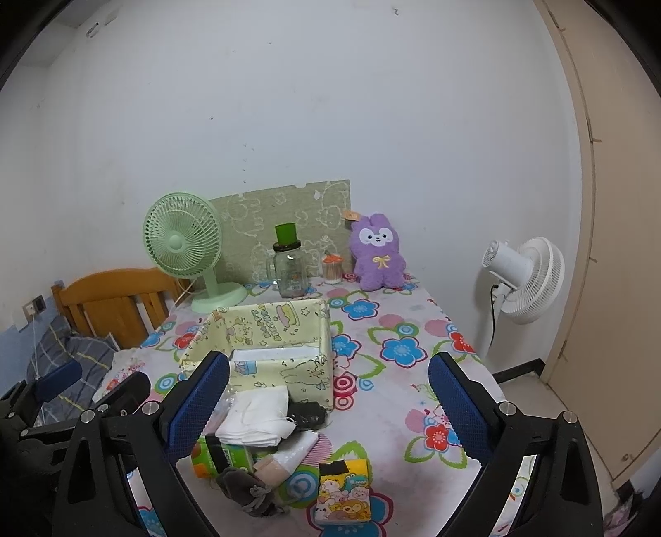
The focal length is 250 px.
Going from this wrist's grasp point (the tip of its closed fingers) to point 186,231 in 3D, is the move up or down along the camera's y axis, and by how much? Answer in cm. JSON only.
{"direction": "up", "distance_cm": 15.3}

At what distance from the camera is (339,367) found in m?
0.395

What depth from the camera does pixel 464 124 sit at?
0.610 meters

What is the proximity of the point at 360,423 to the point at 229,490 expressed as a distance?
0.182m

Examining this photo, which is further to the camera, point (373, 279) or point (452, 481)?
point (373, 279)

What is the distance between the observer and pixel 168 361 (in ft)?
1.413

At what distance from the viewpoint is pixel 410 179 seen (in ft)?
2.249

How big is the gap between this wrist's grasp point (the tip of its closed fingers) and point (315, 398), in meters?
0.204

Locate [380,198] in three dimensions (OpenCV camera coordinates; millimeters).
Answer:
(153, -247, 707)

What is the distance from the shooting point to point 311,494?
0.200 meters

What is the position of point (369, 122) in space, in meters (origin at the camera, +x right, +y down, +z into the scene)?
(0.116, -0.459, 0.618)

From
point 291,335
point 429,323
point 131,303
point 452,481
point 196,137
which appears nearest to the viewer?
point 452,481

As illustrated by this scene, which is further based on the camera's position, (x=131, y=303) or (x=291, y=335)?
(x=131, y=303)

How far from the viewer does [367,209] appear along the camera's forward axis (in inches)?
28.32

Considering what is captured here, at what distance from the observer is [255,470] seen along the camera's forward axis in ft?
0.720

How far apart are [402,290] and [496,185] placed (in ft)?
1.726

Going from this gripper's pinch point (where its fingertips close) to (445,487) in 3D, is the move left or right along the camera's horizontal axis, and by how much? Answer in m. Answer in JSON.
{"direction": "right", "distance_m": 0.122}

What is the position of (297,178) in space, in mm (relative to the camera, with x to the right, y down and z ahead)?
(-88, -298, 679)

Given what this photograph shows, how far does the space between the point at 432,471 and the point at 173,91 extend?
42.18 inches

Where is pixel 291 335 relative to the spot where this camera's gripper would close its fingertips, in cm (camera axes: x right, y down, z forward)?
(-6.4, 5.2, 29.6)

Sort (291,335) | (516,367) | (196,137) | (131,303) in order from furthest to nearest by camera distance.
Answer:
1. (516,367)
2. (131,303)
3. (196,137)
4. (291,335)

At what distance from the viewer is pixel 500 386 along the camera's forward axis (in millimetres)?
1047

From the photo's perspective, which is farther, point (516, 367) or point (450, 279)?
point (516, 367)

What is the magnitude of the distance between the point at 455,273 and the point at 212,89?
0.995 meters

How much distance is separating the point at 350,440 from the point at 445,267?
0.684m

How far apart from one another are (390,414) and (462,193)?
706 mm

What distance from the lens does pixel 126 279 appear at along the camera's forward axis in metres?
0.730
